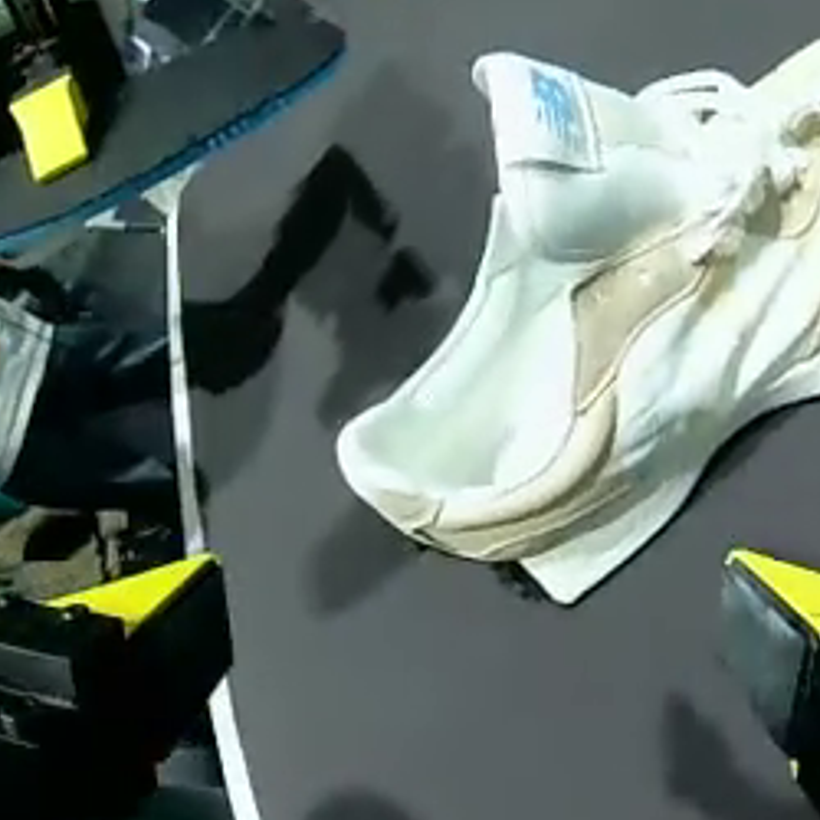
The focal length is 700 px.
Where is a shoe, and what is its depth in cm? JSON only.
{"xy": [710, 244], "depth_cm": 20.9}
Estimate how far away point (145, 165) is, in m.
0.193
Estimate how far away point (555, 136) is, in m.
0.188
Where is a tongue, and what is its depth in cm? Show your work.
Pixel: (585, 172)
Edges: (564, 70), (605, 259)
Apparent size = √((605 − 564)² + (259 − 70)²) = 193 px
Real size ≈ 5.8 cm
Distance = focal length × real size / apparent size = 700 × 5.8 / 193 = 21.0 cm
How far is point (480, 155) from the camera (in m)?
0.482
